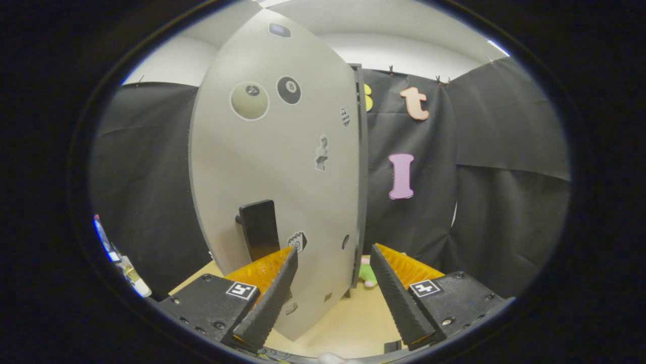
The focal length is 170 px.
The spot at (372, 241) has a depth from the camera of 1.057 m.
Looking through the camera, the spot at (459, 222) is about 0.863 m away.
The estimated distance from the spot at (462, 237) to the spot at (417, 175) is 0.614 m.
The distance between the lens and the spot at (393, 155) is 0.946 m.
